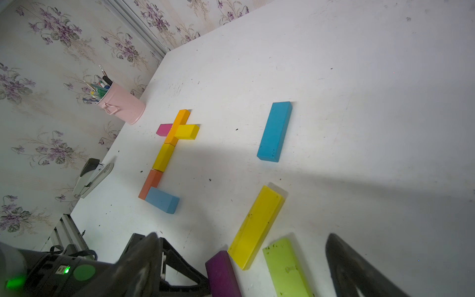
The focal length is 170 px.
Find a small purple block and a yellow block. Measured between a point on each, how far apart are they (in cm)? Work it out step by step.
Small purple block: pixel (223, 282), depth ≈ 19.5 cm
Yellow block: pixel (261, 217), depth ≈ 20.3 cm
Difference across the image ≈ 8.2 cm
Depth difference = 20.3 - 19.5 = 0.8 cm
Distance = √(difference across the image² + depth difference²) = √(8.2² + 0.8²) = 8.2 cm
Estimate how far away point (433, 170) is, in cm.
15.2
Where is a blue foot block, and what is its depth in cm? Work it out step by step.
Pixel: (281, 110)
Edge pixels: (267, 160), (282, 102)
Span in the image = √((282 - 267)² + (160 - 102)²) = 60 px
Real span ≈ 9.2 cm
Distance from the camera = focal length × real span / span in the image = 170 × 9.2 / 60 = 26.1 cm
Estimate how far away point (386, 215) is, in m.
0.155
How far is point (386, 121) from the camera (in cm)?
18.8
